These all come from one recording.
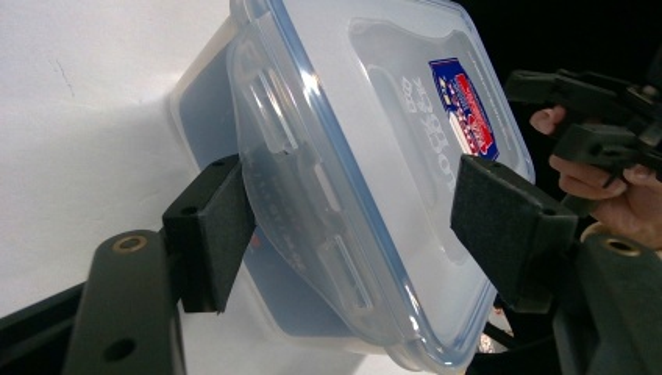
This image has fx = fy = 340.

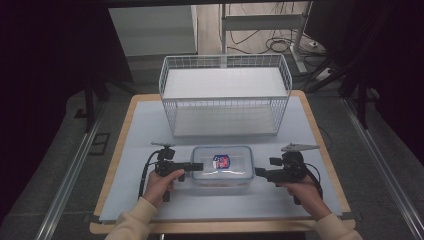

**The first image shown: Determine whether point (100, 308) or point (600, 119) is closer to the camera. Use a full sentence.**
Looking at point (100, 308) and point (600, 119), what sits nearer the lens is point (100, 308).

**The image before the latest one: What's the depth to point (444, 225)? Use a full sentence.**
Looking through the camera, point (444, 225) is about 10.1 centimeters away.

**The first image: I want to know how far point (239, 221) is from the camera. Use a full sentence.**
The range from the camera to point (239, 221) is 8.7 centimeters.

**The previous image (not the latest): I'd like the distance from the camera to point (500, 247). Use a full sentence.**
The depth of point (500, 247) is 8.0 centimeters.

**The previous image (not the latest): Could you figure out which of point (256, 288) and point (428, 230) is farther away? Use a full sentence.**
From the camera's viewpoint, the farther of point (256, 288) and point (428, 230) is point (256, 288).

